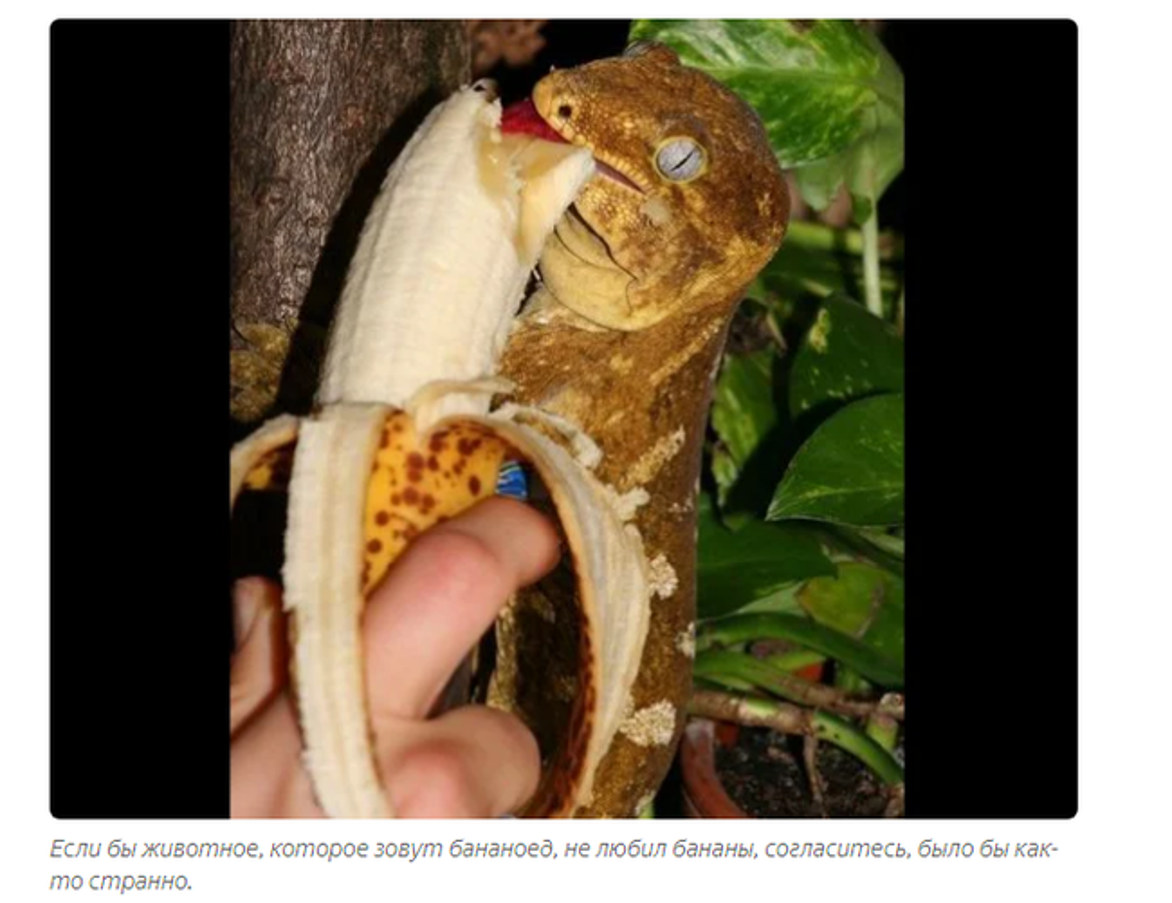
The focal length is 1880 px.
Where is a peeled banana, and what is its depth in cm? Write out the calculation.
Pixel: (440, 440)
Edge pixels: (392, 813), (457, 94)
Apparent span = √((457 - 392)² + (813 - 94)²) = 722 px
Actual span ≈ 13.5 cm
Distance = focal length · actual span / apparent span = 1880 · 13.5 / 722 = 35.2 cm
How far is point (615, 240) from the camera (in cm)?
45.5
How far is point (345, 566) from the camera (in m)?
0.32
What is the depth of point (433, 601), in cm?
33.2
